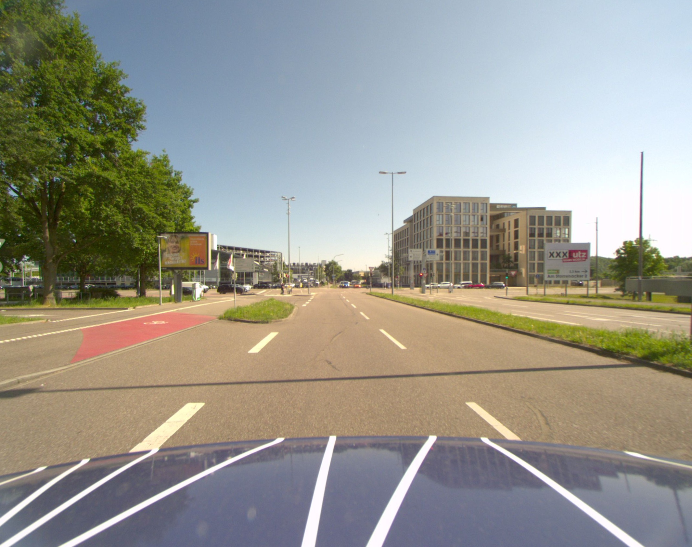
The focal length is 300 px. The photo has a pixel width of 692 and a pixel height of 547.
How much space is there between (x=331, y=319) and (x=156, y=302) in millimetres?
16095

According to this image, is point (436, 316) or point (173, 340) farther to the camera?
point (436, 316)

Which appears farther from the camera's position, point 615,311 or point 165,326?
point 615,311

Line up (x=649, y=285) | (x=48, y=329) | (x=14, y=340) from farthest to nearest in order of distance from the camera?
(x=649, y=285) → (x=48, y=329) → (x=14, y=340)

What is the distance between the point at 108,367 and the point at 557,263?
4057 centimetres

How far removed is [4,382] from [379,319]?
37.1 ft

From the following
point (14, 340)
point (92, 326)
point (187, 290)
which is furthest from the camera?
point (187, 290)

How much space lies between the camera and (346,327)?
11546mm

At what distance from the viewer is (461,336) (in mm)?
8889

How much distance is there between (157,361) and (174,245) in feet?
58.0

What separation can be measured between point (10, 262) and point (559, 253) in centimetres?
6253

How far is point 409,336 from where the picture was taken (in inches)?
358

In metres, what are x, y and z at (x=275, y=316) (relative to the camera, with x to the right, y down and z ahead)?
(-3.43, 2.07, 14.00)

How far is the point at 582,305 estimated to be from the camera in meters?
22.6

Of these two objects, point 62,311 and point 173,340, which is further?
point 62,311

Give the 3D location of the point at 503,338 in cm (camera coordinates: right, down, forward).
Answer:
(435, 182, 835)

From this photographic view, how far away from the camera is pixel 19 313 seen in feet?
50.7

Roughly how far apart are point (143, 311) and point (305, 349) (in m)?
13.8

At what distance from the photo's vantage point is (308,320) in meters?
13.8

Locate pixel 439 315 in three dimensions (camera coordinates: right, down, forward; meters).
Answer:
(4.40, 2.00, 14.20)

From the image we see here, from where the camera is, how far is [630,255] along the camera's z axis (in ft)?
134

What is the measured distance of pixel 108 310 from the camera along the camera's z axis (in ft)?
52.9

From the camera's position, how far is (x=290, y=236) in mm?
44078
